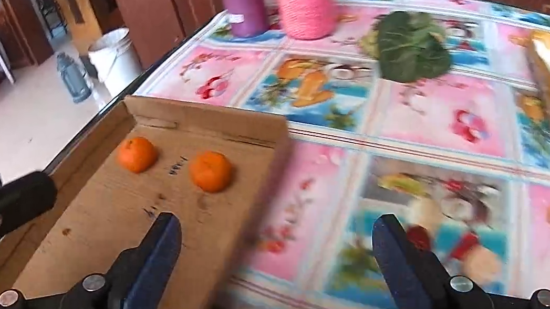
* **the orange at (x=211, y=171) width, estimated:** 35 mm
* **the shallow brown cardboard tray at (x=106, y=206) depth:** 266 mm
